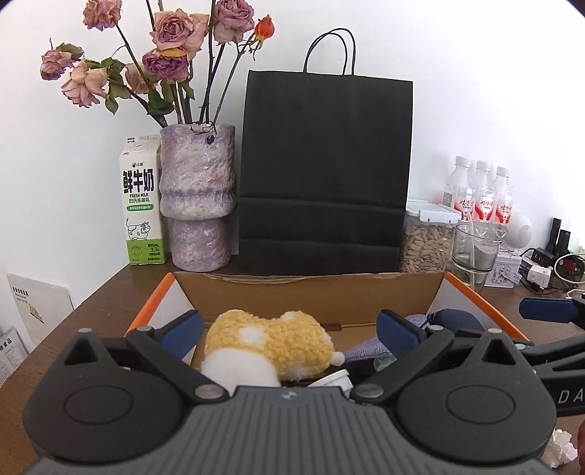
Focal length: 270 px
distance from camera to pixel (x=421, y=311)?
31.7 centimeters, roughly.
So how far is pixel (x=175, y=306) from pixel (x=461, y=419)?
It comes to 25.8 centimeters.
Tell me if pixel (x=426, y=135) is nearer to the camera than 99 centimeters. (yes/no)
Yes
